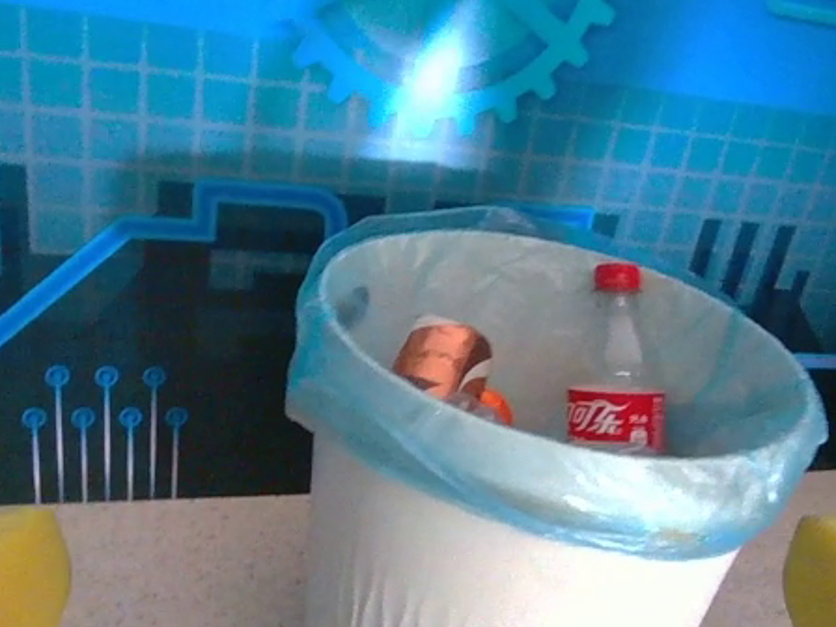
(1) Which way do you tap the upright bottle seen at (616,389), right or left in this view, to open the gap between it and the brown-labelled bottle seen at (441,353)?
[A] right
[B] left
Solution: [A] right
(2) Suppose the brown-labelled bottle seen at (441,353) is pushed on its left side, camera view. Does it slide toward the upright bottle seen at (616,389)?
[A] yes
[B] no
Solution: [A] yes
